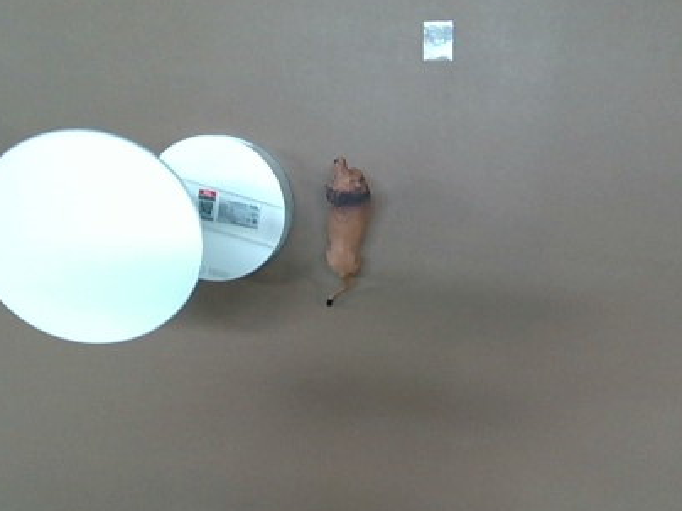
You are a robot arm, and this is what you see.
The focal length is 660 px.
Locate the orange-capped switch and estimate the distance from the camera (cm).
not in this picture
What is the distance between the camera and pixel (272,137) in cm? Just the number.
56.1
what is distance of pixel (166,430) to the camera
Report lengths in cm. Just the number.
61.5
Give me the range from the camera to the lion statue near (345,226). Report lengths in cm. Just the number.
52.6
